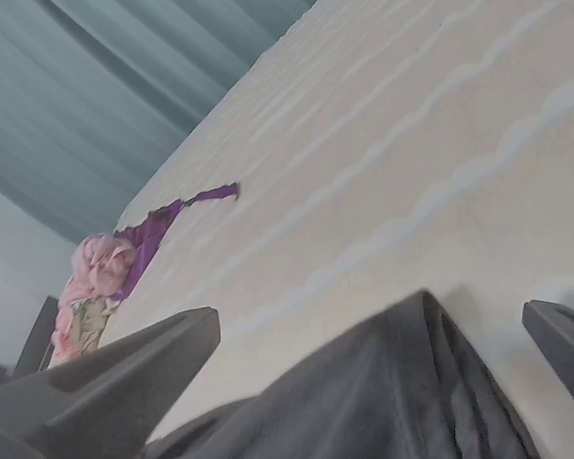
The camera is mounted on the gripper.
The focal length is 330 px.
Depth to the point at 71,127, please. 177.9 cm
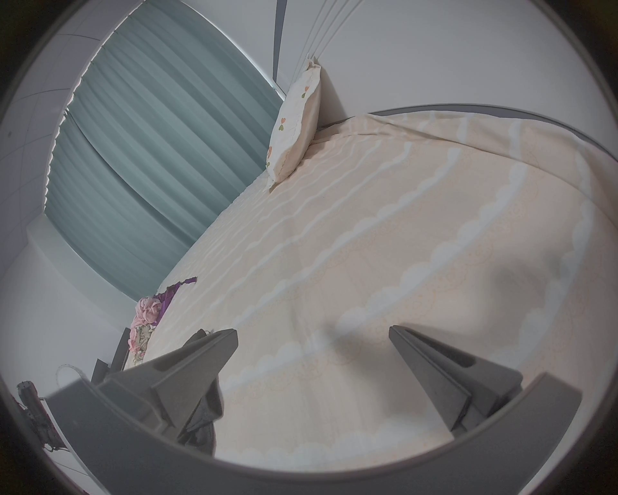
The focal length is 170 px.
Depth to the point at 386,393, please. 7.0 cm
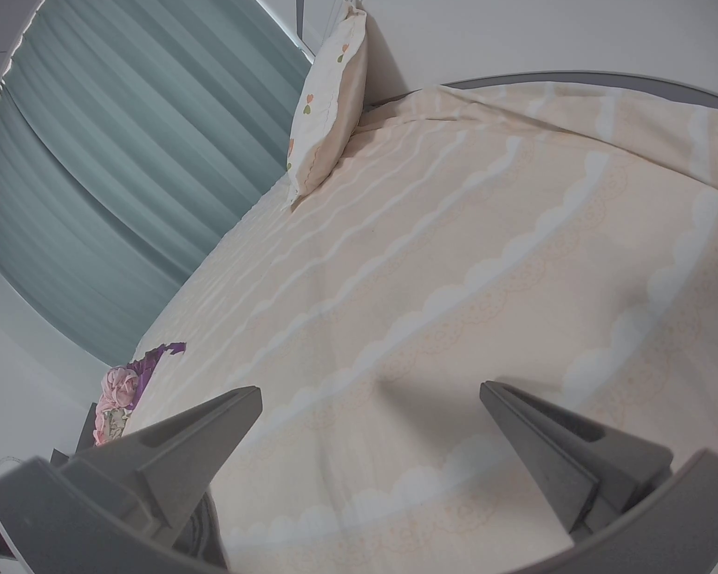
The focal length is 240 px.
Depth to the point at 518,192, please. 14.0 cm
